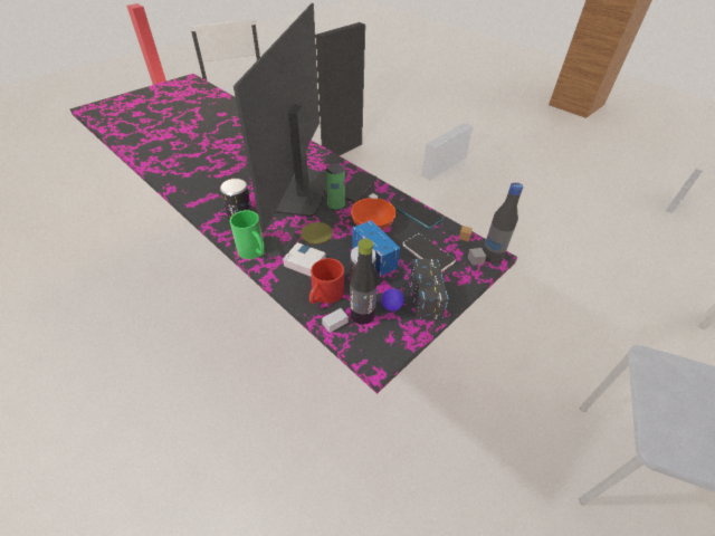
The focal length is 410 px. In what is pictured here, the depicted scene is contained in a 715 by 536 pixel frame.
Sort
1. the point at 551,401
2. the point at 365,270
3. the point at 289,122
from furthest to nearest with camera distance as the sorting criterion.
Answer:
the point at 551,401 > the point at 289,122 > the point at 365,270

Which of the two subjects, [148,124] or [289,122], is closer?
[289,122]

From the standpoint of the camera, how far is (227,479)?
1546mm

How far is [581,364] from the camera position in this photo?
6.288ft

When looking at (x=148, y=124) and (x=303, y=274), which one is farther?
(x=148, y=124)

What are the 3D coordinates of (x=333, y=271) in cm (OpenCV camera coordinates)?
(-6.1, 1.0, 104.4)

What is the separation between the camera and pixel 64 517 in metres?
1.451

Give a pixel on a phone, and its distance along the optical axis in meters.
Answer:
(359, 185), 1.351 meters

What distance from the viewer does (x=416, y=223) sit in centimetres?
123.5

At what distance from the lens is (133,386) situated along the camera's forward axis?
1.799 m

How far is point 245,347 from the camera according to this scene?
76.65 inches

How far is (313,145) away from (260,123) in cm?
62.0

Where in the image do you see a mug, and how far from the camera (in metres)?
[326,273], 1.049 metres

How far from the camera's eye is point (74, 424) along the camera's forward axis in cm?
167.9

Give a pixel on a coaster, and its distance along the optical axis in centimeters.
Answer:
[316,232], 119.3 centimeters

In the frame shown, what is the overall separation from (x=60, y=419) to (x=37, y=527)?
0.399 metres

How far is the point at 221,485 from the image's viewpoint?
5.028 ft

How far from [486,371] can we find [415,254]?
100.0cm

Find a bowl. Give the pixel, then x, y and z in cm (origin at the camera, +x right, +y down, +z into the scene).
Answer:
(373, 212), at (4.9, -16.7, 124.8)

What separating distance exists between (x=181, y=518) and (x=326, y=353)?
82.9 cm

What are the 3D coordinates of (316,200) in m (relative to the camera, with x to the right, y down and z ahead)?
(-0.127, -0.210, 1.290)
